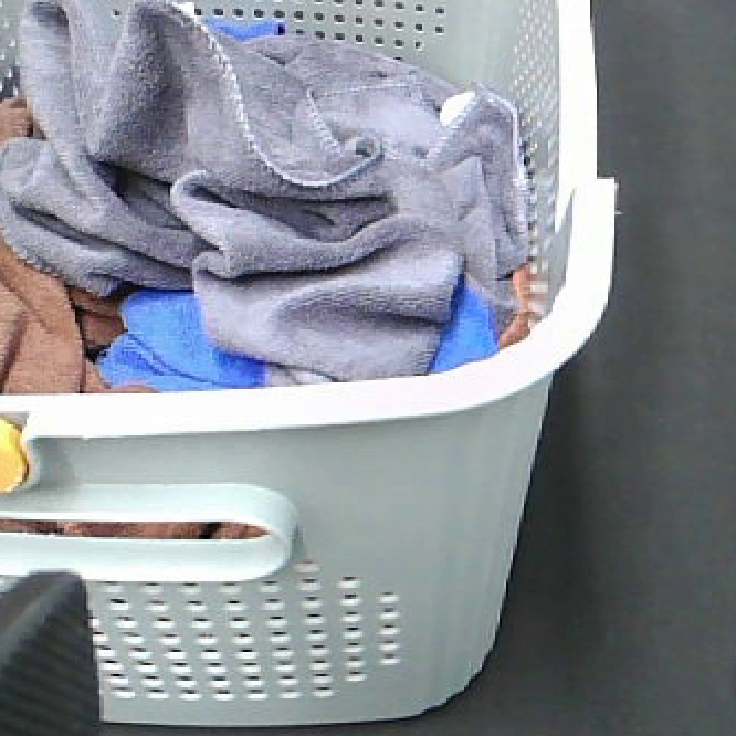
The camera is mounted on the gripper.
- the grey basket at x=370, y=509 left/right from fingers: Left 0.7 cm.
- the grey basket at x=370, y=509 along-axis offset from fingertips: 12.3 cm.
